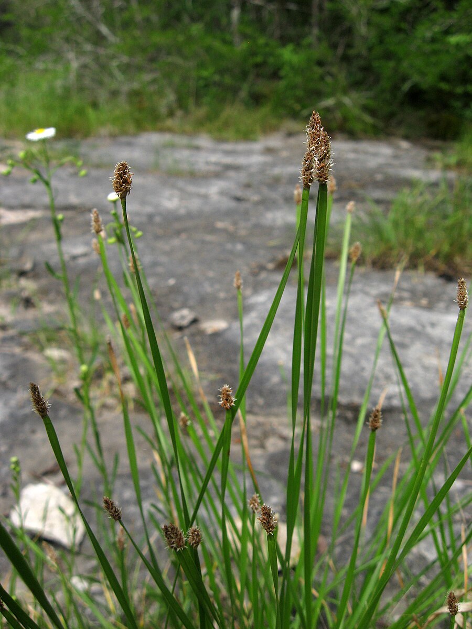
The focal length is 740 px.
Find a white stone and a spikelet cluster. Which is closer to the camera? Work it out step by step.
White stone: pixel (48, 514), depth ≈ 70.5 cm
Spikelet cluster: pixel (315, 153), depth ≈ 32.2 cm
Compare the depths: 32.2 < 70.5
Answer: spikelet cluster
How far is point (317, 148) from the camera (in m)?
0.322
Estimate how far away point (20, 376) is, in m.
0.933
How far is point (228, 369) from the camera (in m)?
0.962
